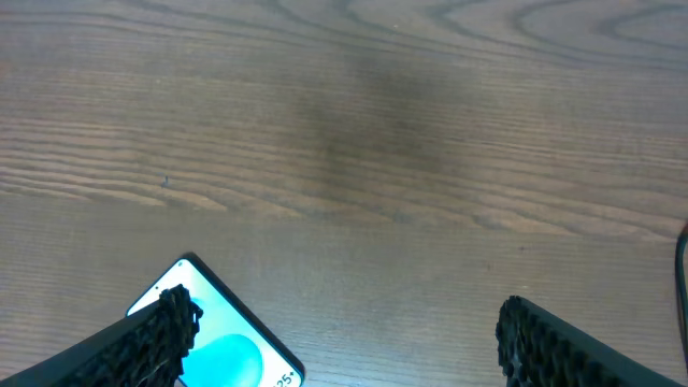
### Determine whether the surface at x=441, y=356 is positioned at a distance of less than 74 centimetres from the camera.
Yep.

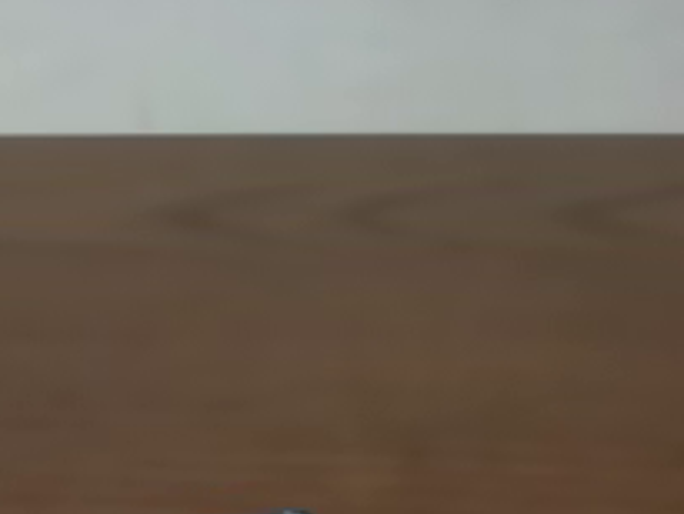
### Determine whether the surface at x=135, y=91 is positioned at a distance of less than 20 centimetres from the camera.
Nope.

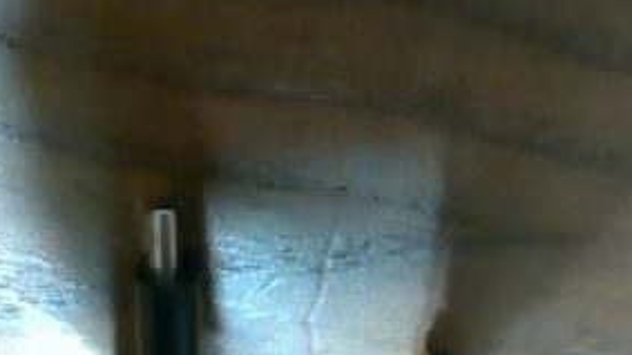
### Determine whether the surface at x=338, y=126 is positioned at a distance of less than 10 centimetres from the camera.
Yep.

